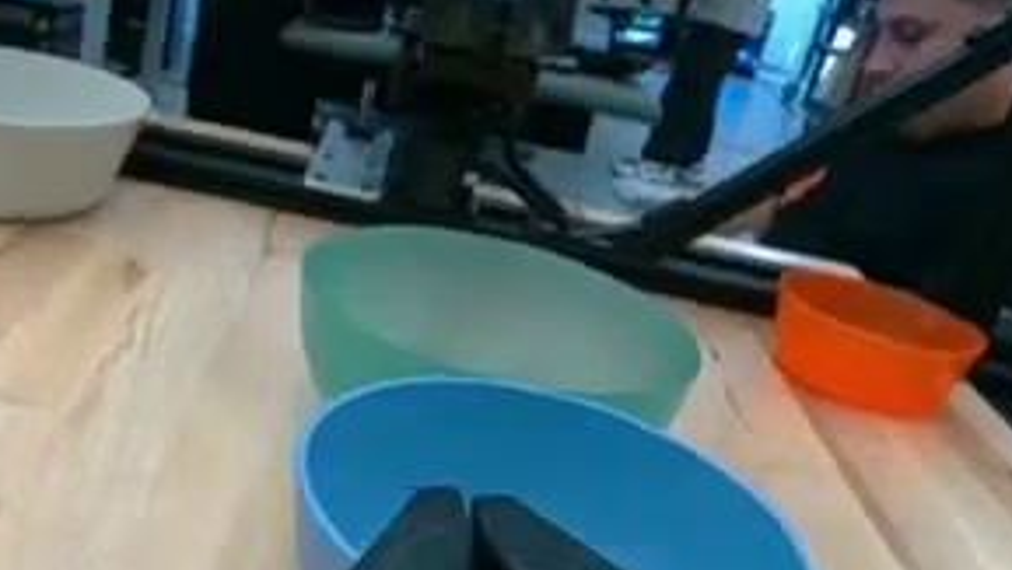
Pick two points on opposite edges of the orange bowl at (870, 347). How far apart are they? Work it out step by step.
Real size ≈ 10.6 cm
Opposite edges: (777, 315), (963, 377)
Size in pixels = sqrt((963 - 777)^2 + (377 - 315)^2) = 196 px
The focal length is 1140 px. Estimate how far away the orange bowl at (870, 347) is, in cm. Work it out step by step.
Distance from the camera = focal length * real size / size in pixels = 1140 * 10.6 / 196 = 61.7 cm
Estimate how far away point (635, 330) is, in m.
0.477
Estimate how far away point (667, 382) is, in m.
0.441
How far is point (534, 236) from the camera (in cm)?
74.8
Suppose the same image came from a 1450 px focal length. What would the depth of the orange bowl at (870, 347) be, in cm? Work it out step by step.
Distance from the camera = focal length * real size / size in pixels = 1450 * 10.6 / 196 = 78.4 cm
